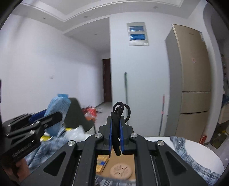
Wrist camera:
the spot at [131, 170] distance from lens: 24 cm
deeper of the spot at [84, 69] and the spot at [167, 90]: the spot at [84, 69]
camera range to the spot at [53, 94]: 158 cm
